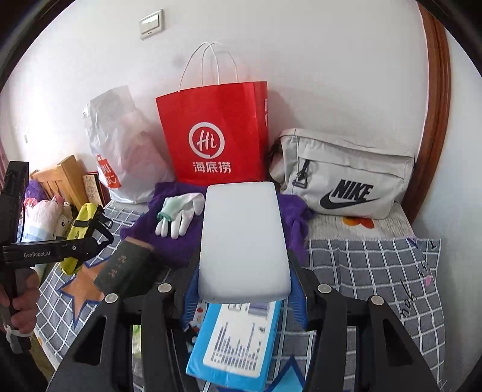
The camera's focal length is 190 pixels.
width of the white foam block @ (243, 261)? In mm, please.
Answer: Roughly 50 mm.
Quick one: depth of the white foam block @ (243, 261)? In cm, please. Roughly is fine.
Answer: Depth: 10 cm.
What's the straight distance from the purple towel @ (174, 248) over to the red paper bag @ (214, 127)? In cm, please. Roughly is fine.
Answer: About 26 cm, straight-line.
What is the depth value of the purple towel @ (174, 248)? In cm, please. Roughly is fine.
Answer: I'd estimate 34 cm.
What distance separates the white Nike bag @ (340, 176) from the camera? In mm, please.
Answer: It's about 339 mm away.
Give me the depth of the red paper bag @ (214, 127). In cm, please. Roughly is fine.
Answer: The depth is 35 cm.
